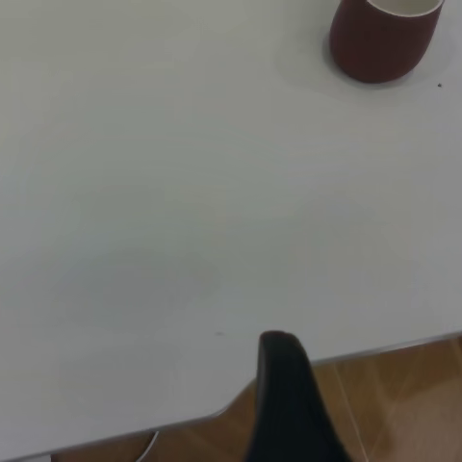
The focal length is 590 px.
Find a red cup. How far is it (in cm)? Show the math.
Position in the image: (379, 38)
Endpoints: (329, 41), (430, 41)
Size in pixels = 430 - 329 = 101 px
Physical size ~ 9.5 cm
Depth = focal length * physical size / size in pixels = 590 * 9.5 / 101 = 55.5 cm
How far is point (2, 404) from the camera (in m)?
0.462
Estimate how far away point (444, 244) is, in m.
0.522
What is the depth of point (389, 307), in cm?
49.7
